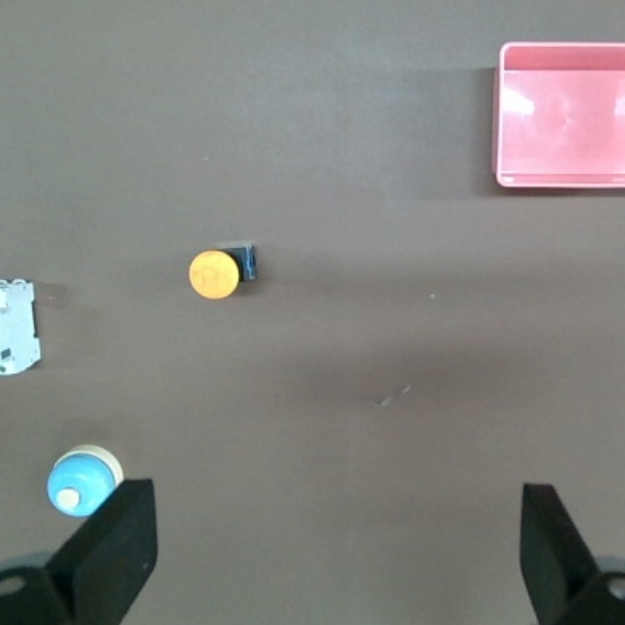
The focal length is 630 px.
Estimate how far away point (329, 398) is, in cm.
58.9
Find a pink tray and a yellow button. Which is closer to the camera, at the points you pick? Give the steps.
Pink tray: pixel (587, 113), depth ~ 54.6 cm
Yellow button: pixel (215, 269), depth ~ 48.7 cm
Comparison: 48.7 < 54.6
Closer: yellow button
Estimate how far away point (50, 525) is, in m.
0.61
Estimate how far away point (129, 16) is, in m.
0.54
